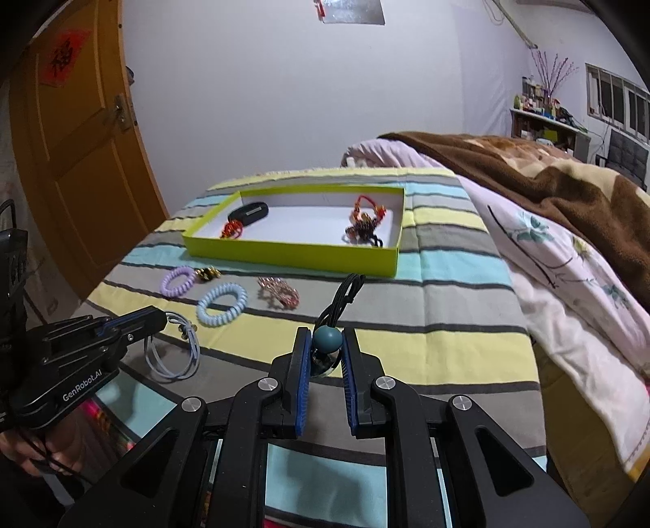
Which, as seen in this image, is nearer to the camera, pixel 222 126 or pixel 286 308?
pixel 286 308

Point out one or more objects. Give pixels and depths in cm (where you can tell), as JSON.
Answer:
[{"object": "green box", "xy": [293, 254], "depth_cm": 24.7}, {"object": "black tie", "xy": [343, 297]}, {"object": "pale blue cord tie", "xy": [173, 353]}]

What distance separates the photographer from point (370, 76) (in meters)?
1.098

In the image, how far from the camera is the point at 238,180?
0.569 metres

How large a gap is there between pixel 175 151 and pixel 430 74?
1639 mm

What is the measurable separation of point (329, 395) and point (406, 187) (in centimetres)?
35.3

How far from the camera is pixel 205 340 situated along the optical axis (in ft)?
0.648

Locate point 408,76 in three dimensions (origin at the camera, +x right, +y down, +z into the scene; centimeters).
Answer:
(53.1, -121.4, 113.1)

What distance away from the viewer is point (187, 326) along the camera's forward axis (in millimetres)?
181

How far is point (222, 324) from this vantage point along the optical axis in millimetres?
211

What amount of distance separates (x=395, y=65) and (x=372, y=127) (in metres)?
0.458

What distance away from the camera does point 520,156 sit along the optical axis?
600mm

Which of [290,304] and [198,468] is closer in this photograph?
[198,468]

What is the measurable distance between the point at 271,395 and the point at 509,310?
20.5 cm

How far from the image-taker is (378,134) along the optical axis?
52.63 inches

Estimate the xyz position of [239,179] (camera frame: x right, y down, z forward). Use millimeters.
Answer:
(-209, -233, 574)

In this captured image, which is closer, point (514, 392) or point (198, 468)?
point (198, 468)

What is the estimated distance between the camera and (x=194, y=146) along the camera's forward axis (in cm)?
111.3
